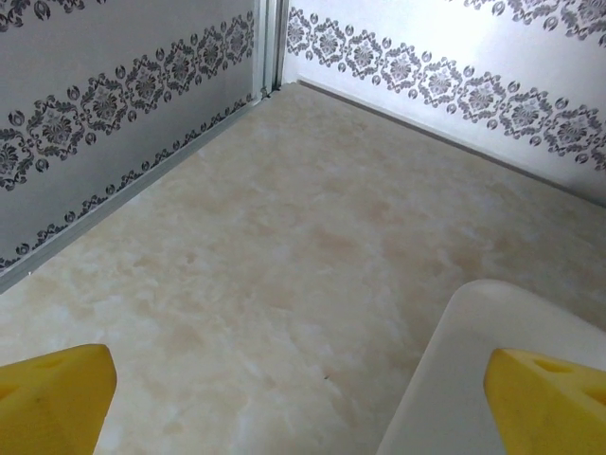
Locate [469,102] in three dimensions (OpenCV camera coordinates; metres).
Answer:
(0.240, -0.178, 0.515)

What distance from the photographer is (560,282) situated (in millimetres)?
400

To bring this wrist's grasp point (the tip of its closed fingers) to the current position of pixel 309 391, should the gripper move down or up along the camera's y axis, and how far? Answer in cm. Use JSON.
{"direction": "down", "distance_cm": 9.5}

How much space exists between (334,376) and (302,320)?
2.23 inches

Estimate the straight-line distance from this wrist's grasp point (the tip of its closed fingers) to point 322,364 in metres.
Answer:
0.237

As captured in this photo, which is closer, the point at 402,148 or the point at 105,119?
the point at 105,119

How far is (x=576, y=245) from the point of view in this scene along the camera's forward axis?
43.8cm

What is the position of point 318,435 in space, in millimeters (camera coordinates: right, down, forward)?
(17, 155, 280)

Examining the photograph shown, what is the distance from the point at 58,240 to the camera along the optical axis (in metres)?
0.413

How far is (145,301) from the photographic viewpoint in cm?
33.7

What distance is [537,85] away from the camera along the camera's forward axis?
0.461 m

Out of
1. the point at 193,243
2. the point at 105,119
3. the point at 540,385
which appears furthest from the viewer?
the point at 105,119

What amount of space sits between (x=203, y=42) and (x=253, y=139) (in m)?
0.145

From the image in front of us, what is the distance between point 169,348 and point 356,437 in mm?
167

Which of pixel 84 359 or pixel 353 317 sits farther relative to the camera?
pixel 353 317

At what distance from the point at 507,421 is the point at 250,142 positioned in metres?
0.463

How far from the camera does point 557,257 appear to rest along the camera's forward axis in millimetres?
423

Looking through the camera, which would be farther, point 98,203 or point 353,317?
point 98,203

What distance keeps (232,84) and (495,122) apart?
39.6 centimetres

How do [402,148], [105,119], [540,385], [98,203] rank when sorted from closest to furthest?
[540,385]
[105,119]
[98,203]
[402,148]

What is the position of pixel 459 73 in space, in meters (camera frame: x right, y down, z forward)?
(0.220, -0.212, 0.499)

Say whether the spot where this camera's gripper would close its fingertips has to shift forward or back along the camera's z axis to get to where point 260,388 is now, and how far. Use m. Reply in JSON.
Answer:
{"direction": "forward", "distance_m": 0.205}

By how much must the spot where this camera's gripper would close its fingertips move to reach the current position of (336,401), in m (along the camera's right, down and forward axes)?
(0.031, 0.103, 0.204)

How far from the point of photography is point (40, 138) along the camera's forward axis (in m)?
0.365

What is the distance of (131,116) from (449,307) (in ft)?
1.340

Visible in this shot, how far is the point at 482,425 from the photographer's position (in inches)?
11.53

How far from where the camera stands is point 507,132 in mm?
512
